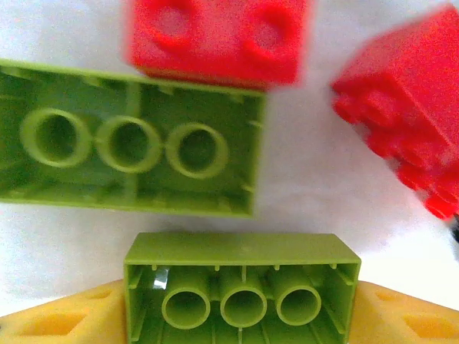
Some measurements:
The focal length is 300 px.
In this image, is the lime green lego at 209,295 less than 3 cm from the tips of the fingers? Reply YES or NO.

YES

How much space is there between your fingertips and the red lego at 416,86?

around 7.4 cm

